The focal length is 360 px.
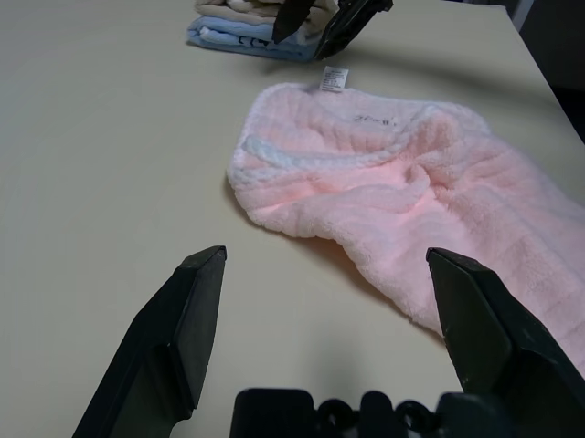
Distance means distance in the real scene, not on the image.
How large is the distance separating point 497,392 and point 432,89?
40.0cm

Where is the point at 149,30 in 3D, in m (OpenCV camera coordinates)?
(-0.208, -0.280, 0.515)

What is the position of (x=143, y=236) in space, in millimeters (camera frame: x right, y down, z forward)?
(-102, 9, 244)

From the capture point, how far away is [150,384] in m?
0.07

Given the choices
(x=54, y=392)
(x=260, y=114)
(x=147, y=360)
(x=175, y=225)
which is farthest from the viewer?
(x=260, y=114)

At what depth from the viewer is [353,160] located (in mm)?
282

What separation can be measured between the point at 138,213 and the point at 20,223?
8.1 centimetres

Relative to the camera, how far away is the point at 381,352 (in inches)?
7.62

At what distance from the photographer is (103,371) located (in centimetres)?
18.1

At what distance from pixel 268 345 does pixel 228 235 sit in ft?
0.27

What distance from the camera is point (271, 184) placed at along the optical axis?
0.858 ft

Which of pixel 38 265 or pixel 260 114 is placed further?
pixel 260 114

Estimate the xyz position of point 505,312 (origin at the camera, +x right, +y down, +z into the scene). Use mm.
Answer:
(48, 20, 80)

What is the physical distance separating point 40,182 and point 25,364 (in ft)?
0.51

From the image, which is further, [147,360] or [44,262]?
[44,262]

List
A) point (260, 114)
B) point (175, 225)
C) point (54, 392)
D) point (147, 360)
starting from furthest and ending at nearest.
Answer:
point (260, 114), point (175, 225), point (54, 392), point (147, 360)

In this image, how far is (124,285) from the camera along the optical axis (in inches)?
8.54

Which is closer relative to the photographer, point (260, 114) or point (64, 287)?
point (64, 287)

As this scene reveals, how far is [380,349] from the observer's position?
7.68 inches

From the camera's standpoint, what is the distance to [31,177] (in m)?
0.28

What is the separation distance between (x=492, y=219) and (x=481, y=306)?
178mm

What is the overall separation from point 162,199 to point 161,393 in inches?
8.30

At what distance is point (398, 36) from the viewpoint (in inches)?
20.85
